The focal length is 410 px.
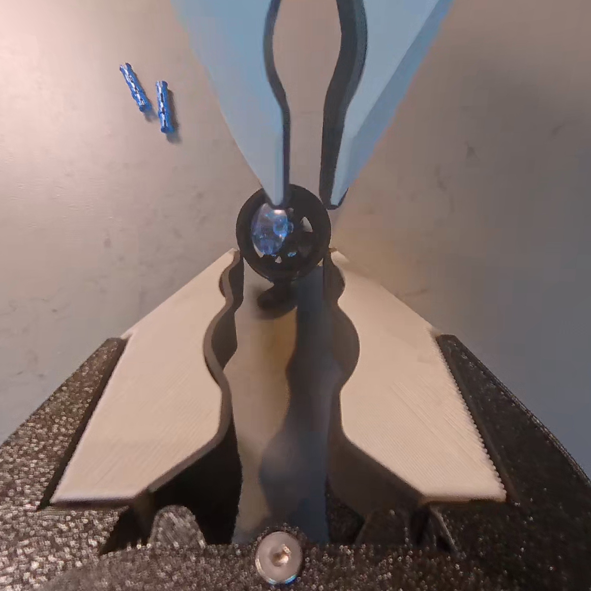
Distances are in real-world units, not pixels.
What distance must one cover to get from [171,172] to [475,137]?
134 mm

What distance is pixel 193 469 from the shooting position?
66mm

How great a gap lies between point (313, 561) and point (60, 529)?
0.037m

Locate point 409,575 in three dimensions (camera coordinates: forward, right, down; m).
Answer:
(0.050, 0.014, 0.034)

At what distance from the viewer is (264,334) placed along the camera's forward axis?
157 millimetres

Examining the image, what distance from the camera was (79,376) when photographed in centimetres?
8.3

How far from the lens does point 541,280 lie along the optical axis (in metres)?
0.168

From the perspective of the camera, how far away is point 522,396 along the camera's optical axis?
15.6 cm

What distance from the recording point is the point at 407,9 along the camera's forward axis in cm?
8.3

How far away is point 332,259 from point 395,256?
0.048 metres

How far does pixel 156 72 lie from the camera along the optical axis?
183mm

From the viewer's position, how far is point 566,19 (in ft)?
0.664

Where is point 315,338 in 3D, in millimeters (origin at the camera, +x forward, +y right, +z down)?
(157, 7, 17)

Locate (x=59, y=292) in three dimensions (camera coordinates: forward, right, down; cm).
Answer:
(15.6, -9.1, -0.1)

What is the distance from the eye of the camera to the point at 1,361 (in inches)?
5.84
